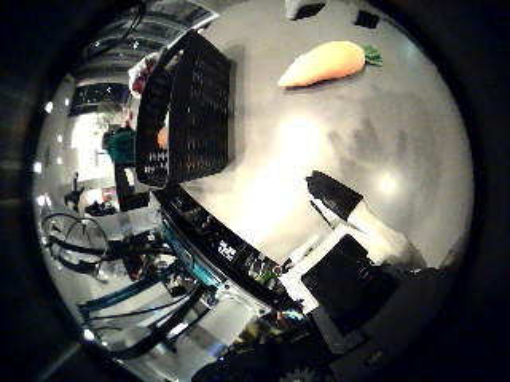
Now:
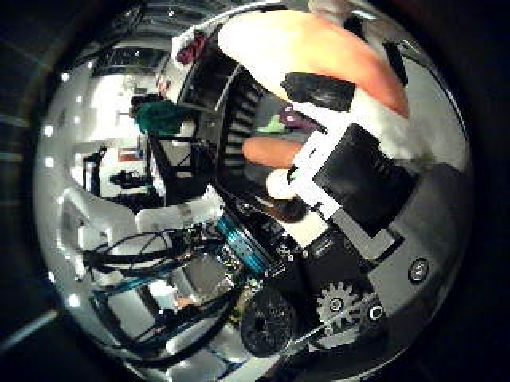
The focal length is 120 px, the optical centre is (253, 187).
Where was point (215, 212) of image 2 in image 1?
[158, 220]
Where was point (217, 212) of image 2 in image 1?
[159, 220]
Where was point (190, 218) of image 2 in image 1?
[128, 225]
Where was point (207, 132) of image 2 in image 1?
hidden
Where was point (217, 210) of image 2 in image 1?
[157, 217]
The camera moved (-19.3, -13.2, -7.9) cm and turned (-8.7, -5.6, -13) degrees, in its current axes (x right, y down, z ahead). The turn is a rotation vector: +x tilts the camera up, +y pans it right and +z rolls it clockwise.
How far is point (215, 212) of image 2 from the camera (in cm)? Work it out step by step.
In image 1: (158, 220)
Lens distortion: too large to triangulate
Estimated depth: about 51.6 cm
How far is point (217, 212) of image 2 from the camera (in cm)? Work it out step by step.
In image 1: (159, 220)
Lens distortion: too large to triangulate
Estimated depth: about 51.5 cm
